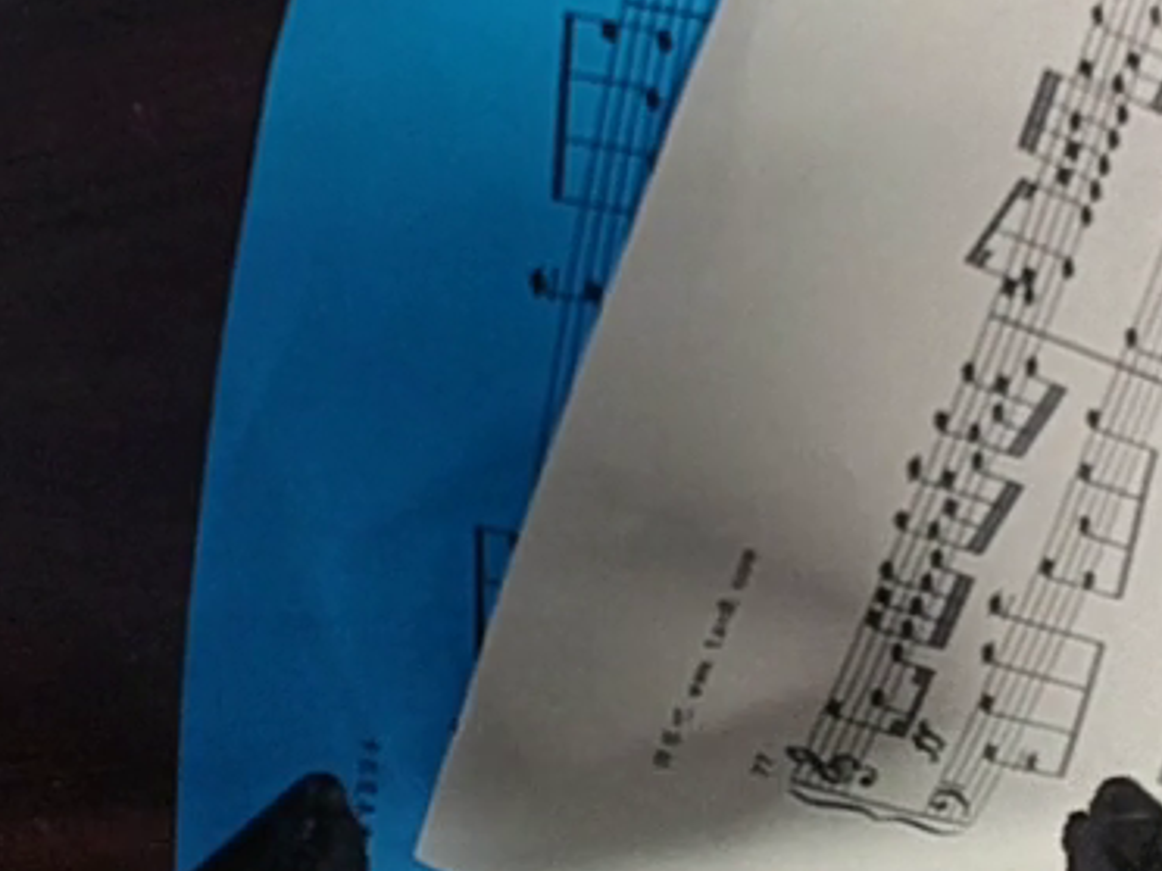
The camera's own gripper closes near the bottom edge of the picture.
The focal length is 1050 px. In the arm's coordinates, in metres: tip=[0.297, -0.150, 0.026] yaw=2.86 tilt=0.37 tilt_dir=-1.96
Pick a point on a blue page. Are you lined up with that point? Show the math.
Blue page: at (460, 145)
Going straight down, the gripper lands at: (708, 755)
Error right in the image ≈ -0.026 m
Error up in the image ≈ 0.068 m
Image right, in the arm's axes = (cos(yaw), sin(yaw)) = (cos(2.86), sin(2.86)) = (-0.961, 0.278)
Image up, in the arm's axes = (-sin(yaw), cos(yaw)) = (-0.278, -0.961)
Move = error right × image right + error up × image up = -0.026 × (-0.961, 0.278) + 0.068 × (-0.278, -0.961) = (0.006, -0.073) m
Target = tip + move = (0.297, -0.150) + (0.006, -0.073) = (0.303, -0.223) m
Length of the move = √(0.006² + (-0.073)²) = 0.073 m
Lined up (within 0.02 m)? 0.073 ≥ 0.02, so no
